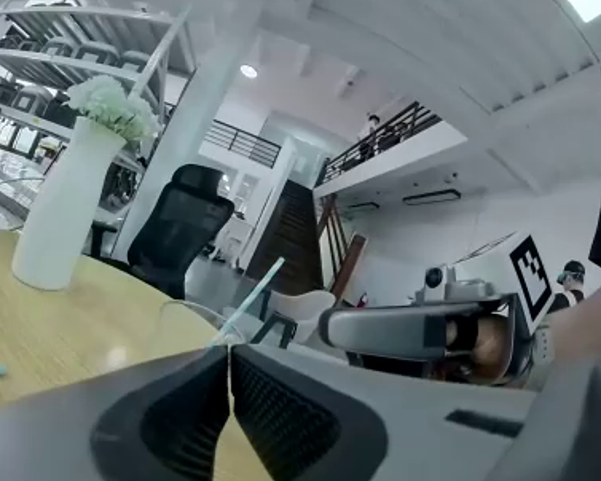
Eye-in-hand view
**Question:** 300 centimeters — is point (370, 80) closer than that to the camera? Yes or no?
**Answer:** no

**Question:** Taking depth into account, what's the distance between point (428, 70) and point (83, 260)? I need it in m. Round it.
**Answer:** Approximately 2.79 meters.

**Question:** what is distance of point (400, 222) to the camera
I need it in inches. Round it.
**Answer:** Looks like 202 inches.

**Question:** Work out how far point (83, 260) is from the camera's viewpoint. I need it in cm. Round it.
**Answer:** 35 centimeters from the camera.

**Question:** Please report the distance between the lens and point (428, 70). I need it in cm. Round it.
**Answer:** Looks like 195 centimeters.

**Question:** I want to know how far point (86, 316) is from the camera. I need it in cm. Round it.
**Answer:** I'd estimate 22 centimeters.

